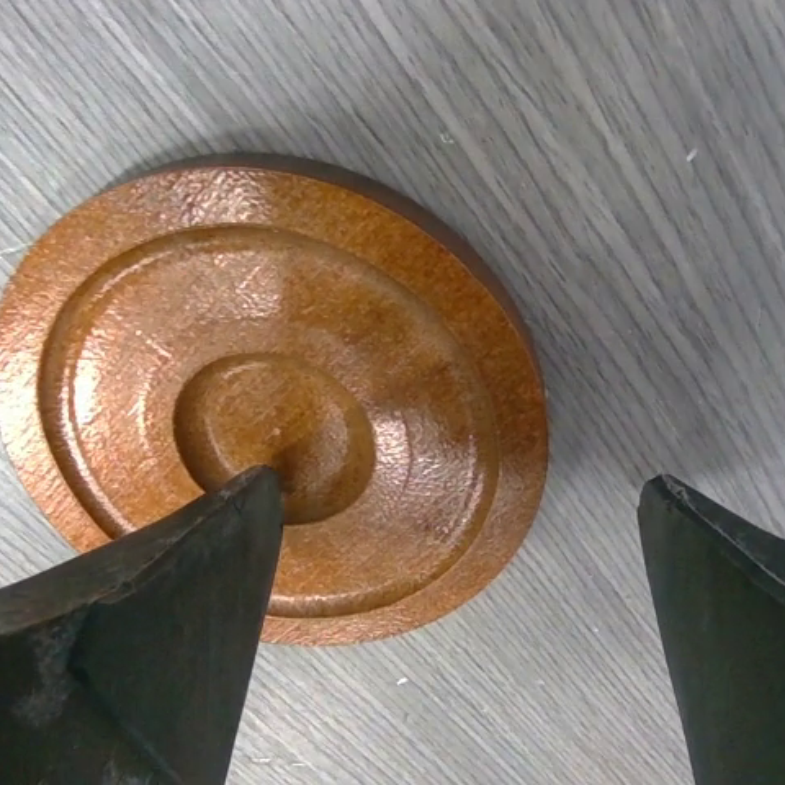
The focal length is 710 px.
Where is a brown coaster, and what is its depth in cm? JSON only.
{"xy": [252, 318], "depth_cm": 12.9}
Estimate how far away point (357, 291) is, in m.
0.125
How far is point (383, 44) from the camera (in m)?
0.115
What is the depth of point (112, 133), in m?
0.123
